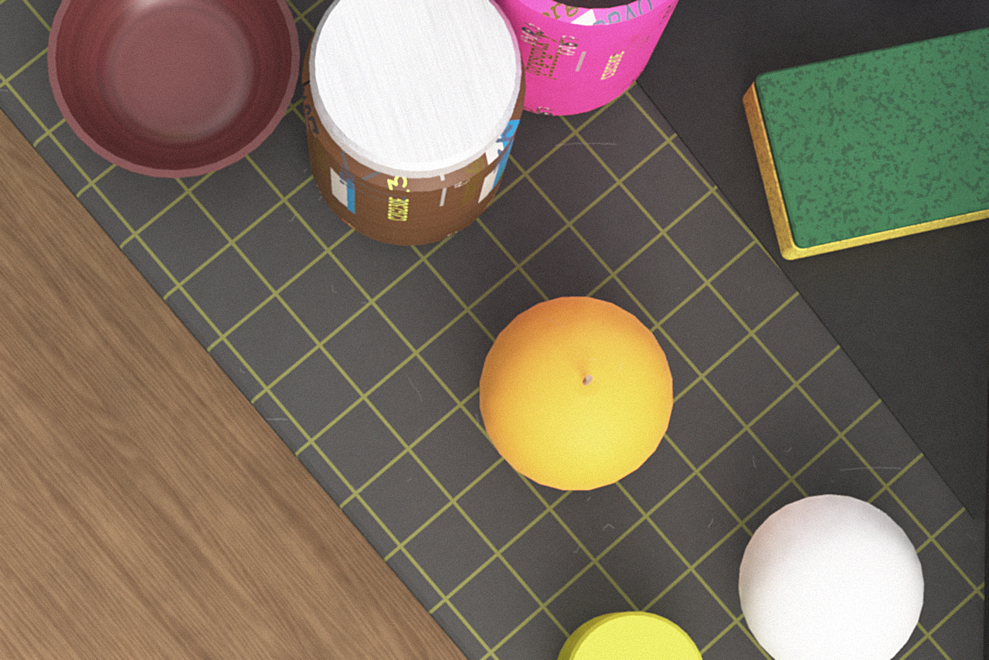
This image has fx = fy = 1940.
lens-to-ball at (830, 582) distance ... 68 centimetres
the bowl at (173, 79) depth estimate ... 75 centimetres
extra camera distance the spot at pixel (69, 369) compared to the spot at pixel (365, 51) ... 74 centimetres
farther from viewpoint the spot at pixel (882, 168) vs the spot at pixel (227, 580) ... the spot at pixel (227, 580)
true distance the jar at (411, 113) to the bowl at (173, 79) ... 15 centimetres
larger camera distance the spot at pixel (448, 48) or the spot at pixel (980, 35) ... the spot at pixel (980, 35)
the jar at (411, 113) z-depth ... 64 centimetres
